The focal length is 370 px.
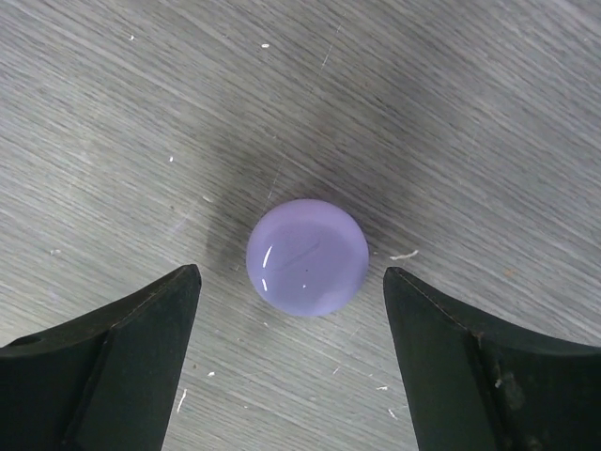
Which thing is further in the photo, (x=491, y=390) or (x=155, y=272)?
(x=155, y=272)

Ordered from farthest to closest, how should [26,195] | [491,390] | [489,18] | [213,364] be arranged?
[213,364], [26,195], [489,18], [491,390]

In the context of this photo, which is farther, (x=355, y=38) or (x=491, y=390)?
(x=355, y=38)

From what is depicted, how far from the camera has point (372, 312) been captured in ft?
0.558

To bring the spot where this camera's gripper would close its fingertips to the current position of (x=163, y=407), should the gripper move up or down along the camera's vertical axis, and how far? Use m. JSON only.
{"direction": "down", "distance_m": 0.037}

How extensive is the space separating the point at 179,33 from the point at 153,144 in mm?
43

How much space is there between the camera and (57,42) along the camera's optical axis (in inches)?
5.38

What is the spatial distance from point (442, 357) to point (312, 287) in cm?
6.2

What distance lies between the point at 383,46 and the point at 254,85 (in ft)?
0.162

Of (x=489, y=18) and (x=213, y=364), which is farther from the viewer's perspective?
(x=213, y=364)

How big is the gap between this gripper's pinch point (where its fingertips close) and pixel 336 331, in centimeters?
4.4

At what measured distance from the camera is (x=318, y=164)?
0.148 m

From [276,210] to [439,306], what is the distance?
2.75 inches

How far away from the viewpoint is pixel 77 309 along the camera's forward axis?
0.176m

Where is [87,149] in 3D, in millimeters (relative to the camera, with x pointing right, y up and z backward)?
(-85, 33, -150)

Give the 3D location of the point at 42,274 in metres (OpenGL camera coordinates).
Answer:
(-0.118, -0.021, -0.170)

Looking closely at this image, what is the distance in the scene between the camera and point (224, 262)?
16.4 cm

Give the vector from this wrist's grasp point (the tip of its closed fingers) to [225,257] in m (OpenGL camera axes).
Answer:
(-0.029, 0.005, -0.014)

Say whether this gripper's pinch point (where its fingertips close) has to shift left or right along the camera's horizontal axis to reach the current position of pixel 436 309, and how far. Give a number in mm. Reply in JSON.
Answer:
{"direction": "right", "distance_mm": 39}

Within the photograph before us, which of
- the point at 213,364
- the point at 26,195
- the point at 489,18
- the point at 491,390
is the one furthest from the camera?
the point at 213,364

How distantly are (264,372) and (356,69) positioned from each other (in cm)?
14.4

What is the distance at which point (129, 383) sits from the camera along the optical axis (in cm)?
8.9

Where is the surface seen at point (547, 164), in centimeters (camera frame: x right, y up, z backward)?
(10.0, 2.6, -14.5)

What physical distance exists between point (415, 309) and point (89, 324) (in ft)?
0.286

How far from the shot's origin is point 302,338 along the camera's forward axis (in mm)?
176

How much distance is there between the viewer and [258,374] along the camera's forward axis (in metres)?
0.184

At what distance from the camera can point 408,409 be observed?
188 millimetres
